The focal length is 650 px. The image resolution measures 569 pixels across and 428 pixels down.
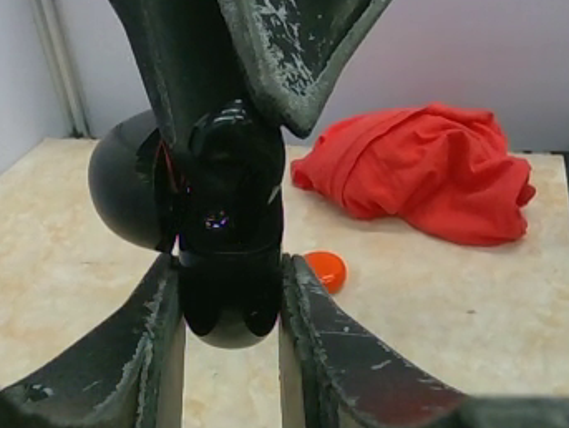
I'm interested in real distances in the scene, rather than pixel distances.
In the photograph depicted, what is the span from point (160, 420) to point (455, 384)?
0.435 meters

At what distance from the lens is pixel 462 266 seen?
1.967 ft

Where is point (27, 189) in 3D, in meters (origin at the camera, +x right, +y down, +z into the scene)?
(-0.334, -0.031, 0.815)

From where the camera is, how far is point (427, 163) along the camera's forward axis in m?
0.628

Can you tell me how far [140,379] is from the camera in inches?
3.25

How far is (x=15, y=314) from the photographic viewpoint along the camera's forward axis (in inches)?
23.68

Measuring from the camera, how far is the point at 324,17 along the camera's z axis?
0.137m

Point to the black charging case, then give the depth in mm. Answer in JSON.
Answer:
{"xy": [231, 224], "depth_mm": 120}

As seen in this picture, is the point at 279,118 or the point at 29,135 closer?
the point at 279,118

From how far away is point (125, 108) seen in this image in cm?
97.6

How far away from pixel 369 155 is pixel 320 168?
6.5 centimetres

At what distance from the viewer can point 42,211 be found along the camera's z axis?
0.763 metres

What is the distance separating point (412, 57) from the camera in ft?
2.643

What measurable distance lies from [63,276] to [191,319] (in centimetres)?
55.6

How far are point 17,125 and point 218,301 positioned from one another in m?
0.860

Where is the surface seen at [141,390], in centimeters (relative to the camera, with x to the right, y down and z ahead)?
(-1.8, 2.2, 7.9)

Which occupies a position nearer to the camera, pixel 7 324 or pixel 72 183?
pixel 7 324

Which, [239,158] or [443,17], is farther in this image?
[443,17]
